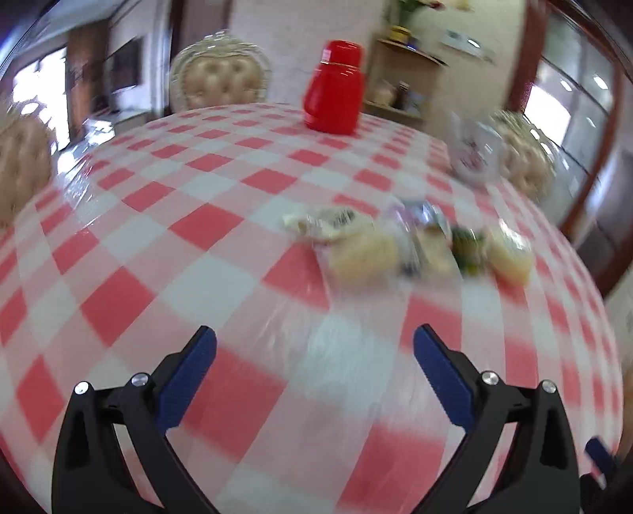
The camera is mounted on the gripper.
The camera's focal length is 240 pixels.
Q: How much deeper does the table seen at [158, 245] sit in the image than point [196, 377] in mm? A rough figure will do.
A: ~99 millimetres
Q: distance from camera to point [364, 103] in mm? A rough figure will do.
A: ~1048 millimetres
Q: Depth to point [508, 212], please. In mm, please. A rough figure will do.
A: ~406 millimetres
Q: How much distance lies between point [404, 79] and the table seen at [158, 245], point to point in mm? A rough figure will do.
A: ~1442 millimetres
Q: What's the depth to point [225, 350] in mm? A rough figure will do.
A: ~136 millimetres
Q: Nearer to camera: point [369, 344], or point [257, 68]?
A: Point [369, 344]
